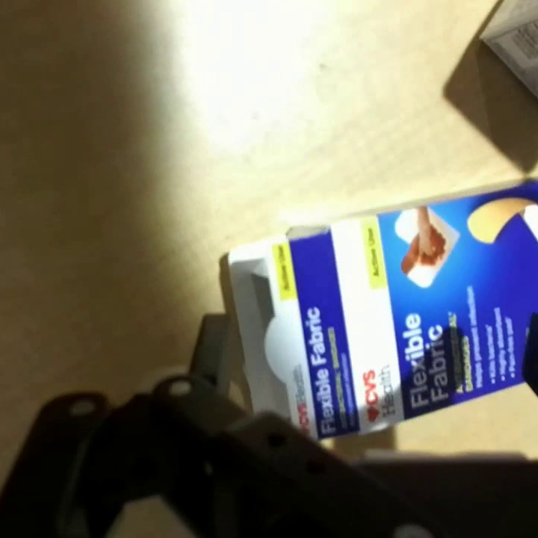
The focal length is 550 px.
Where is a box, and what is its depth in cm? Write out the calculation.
Location: (389, 300)
Edge pixels: (406, 208), (447, 406)
Size in the image = sqrt((447 - 406)^2 + (406 - 208)^2) = 202 px
Real size: about 7.0 cm
Distance from the camera = focal length * real size / size in the image = 550 * 7.0 / 202 = 19.1 cm
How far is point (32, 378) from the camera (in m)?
0.178
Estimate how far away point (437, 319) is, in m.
0.183
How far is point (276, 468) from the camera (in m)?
0.085
